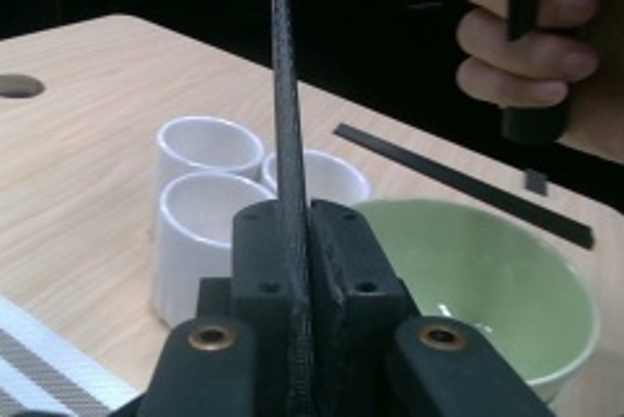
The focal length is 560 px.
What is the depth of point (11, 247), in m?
0.324
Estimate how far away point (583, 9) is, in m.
0.196
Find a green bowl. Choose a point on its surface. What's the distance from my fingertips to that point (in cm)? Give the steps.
Where the fingertips would meet: at (289, 249), depth ≈ 11.4 cm
Green bowl: at (482, 273), depth ≈ 28.5 cm
Ahead = object depth - fingertip depth = 28.5 - 11.4 = 17.1 cm
Right of the fingertips ≈ 11.3 cm
Down from the fingertips ≈ 2.4 cm
Distance = sqrt(ahead^2 + right^2 + down^2) = sqrt(17.1^2 + 11.3^2 + 2.4^2) = 20.6 cm
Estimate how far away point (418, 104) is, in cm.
106.6
